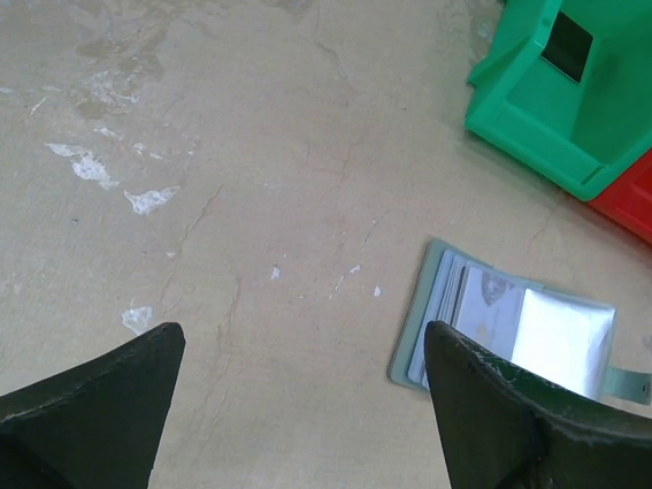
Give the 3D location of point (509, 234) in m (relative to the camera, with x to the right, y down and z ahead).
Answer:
(0.143, -0.008, 0.348)

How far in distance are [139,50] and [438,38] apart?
0.726ft

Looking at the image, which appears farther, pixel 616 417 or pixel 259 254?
pixel 259 254

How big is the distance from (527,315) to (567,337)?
3.2cm

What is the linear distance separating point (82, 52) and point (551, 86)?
0.36 metres

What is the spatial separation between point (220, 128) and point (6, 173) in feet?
0.40

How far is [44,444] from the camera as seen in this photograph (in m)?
0.07

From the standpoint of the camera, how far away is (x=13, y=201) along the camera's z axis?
243 millimetres

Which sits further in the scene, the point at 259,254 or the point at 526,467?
the point at 259,254

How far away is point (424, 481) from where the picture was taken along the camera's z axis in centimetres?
29.5

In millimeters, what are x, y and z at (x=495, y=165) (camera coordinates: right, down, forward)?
(133, -62, 353)

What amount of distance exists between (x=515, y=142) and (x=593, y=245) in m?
0.13

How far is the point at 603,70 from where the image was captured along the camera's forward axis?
1.291 ft

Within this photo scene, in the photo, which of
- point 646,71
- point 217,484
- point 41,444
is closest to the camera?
point 41,444

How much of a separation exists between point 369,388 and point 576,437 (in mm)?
242

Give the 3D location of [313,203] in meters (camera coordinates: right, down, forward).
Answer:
(-0.008, -0.027, 0.299)

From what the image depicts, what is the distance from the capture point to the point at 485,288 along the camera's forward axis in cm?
31.5

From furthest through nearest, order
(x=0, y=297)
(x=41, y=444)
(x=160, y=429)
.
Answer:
(x=0, y=297)
(x=160, y=429)
(x=41, y=444)

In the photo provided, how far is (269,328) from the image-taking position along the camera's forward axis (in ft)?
0.91

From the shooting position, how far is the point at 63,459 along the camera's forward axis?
0.255 ft

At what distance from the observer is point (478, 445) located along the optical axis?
0.10 m

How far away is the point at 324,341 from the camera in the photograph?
28.7 cm

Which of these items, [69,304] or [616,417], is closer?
[616,417]
